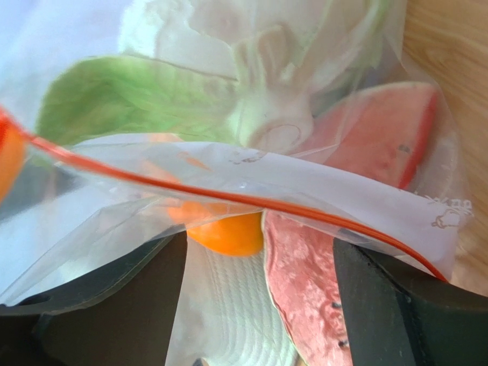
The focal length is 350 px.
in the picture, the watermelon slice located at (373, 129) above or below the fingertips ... above
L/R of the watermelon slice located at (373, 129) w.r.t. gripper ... right
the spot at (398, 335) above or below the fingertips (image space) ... below
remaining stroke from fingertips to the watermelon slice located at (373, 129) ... 33 mm
